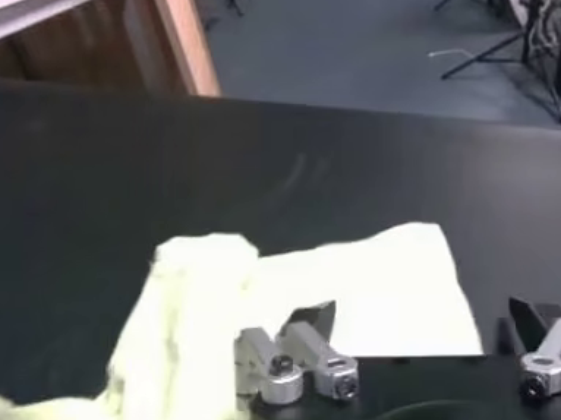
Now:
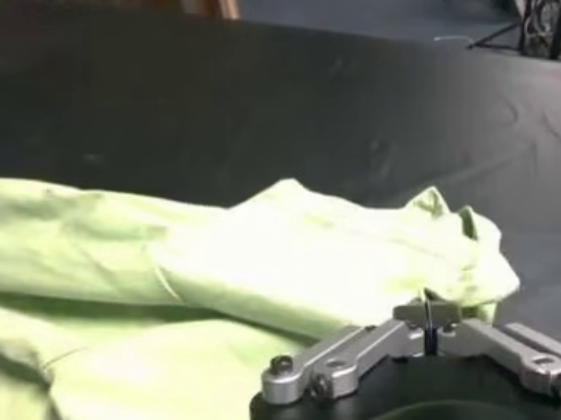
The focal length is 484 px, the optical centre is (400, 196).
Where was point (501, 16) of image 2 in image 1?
[500, 26]
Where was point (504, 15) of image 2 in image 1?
[503, 24]
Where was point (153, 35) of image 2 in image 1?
[17, 132]
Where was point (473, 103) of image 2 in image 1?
[530, 241]
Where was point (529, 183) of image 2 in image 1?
out of view
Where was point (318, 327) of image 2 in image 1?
out of view
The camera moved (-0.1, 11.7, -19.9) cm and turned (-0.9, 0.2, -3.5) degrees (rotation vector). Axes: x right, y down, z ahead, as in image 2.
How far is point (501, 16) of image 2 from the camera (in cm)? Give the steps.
In image 1: (500, 26)
Lens distortion: small
With the camera's turn undone = (500, 26) rotated by (0.9, -0.2, 3.5) degrees = (509, 24)
Disparity in x = 509 - 501 = 8 px, too small to triangulate
Depth by eye ~ 301.4 cm
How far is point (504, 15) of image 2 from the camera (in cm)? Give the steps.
In image 1: (503, 24)
Lens distortion: small
With the camera's turn undone = (503, 24) rotated by (0.9, -0.2, 3.5) degrees = (512, 22)
Disparity in x = 512 - 504 = 8 px, too small to triangulate
Depth by eye ~ 304.0 cm
